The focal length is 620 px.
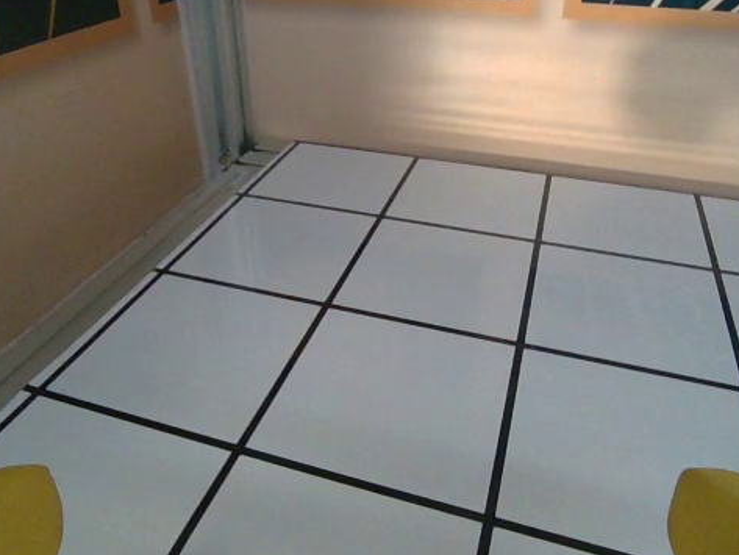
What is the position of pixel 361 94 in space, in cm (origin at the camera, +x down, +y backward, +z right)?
(-14.9, -50.3, -0.7)

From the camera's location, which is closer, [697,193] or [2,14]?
[2,14]

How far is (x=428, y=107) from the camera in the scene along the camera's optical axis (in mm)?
491

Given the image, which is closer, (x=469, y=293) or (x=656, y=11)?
(x=469, y=293)

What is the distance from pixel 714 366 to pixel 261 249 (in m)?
0.245

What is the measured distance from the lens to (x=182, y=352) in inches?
11.46

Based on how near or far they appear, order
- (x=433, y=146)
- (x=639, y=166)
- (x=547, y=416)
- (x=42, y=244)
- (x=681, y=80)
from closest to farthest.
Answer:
(x=547, y=416) → (x=42, y=244) → (x=681, y=80) → (x=639, y=166) → (x=433, y=146)

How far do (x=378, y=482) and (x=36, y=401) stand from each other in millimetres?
153

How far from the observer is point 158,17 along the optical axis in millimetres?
447

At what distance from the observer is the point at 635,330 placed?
30.8 cm

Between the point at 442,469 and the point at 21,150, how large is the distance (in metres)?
0.287

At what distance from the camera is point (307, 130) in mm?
534

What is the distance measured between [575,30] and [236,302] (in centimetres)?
30.4

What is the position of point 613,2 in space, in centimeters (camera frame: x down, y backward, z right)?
(-18.6, -41.8, 16.5)

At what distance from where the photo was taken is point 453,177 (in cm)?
45.2

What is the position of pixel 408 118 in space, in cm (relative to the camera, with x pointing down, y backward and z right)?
(-12.9, -50.1, 3.1)

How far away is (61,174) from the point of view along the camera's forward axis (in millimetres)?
373

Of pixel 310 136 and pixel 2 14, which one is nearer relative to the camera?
pixel 2 14

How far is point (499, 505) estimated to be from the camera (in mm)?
225

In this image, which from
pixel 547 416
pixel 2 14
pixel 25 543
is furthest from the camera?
pixel 2 14

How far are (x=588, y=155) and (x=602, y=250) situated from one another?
0.132 meters

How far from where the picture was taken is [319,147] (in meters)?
0.495

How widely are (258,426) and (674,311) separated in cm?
21.9
